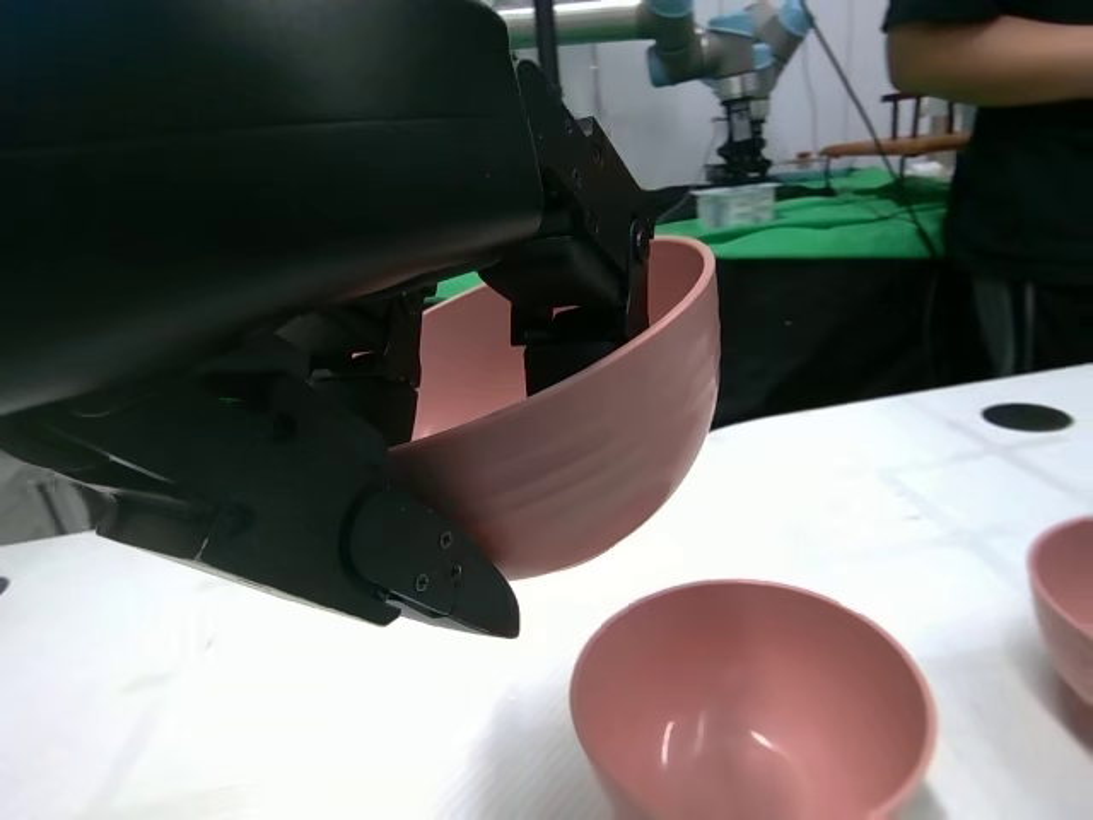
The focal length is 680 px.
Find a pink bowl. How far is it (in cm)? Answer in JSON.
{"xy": [730, 699], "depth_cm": 28.0}
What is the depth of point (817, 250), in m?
0.855
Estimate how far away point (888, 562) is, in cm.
37.5
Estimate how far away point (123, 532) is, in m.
0.086
